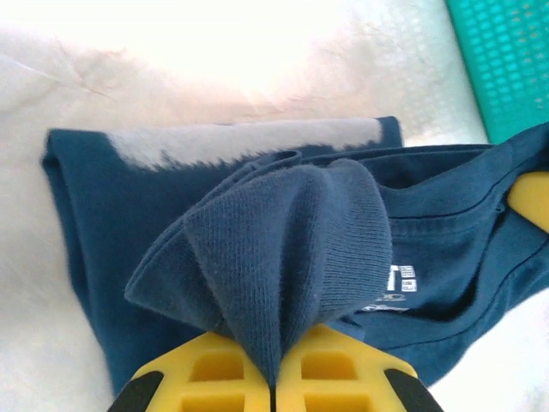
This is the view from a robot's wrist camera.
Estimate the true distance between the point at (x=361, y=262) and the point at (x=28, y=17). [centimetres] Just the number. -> 15.3
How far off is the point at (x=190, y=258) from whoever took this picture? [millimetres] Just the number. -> 70
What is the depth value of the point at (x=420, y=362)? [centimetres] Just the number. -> 15.6
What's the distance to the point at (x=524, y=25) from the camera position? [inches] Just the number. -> 12.5
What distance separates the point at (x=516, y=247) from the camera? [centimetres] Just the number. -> 15.2
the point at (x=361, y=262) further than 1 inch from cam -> yes
